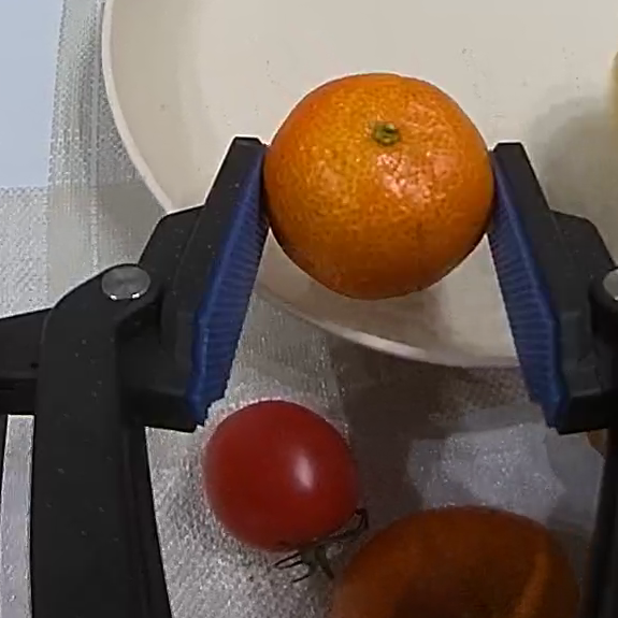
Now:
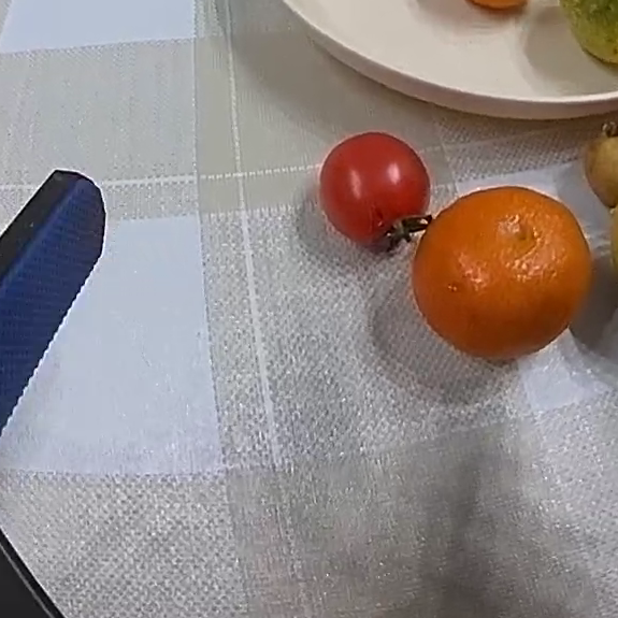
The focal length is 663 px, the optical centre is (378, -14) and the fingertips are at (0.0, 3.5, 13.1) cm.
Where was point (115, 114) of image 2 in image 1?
out of view
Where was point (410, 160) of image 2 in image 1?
[324, 445]
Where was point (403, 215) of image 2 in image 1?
[316, 540]
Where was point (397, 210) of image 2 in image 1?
[308, 535]
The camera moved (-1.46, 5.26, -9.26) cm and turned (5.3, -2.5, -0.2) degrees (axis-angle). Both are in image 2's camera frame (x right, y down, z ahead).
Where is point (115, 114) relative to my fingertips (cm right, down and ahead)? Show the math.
In image 1: out of view, so can't triangulate
Depth by eye ~ 23.0 cm
Right of the camera ~ -9.8 cm
Down from the camera ~ 4.8 cm
Offset = (right, down, depth) - fingertips = (-9.8, 4.8, 23.0) - (0.0, 3.5, 13.1) = (-9.8, 1.3, 9.9) cm
Would closing now pinch that exact spot? no
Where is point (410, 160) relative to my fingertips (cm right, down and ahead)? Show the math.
In image 1: (324, 445)
Lens distortion: too large to triangulate
Depth by eye ~ 20.8 cm
Right of the camera = (x - centre x) * depth / focal length = (410 - 378) * 20.8 / 663 = 1.0 cm
Down from the camera = (y - centre y) * depth / focal length = (160 - (-14)) * 20.8 / 663 = 5.5 cm
Offset = (right, down, depth) - fingertips = (1.0, 5.5, 20.8) - (0.0, 3.5, 13.1) = (1.0, 2.0, 7.7) cm
Would closing now pinch that exact spot? no
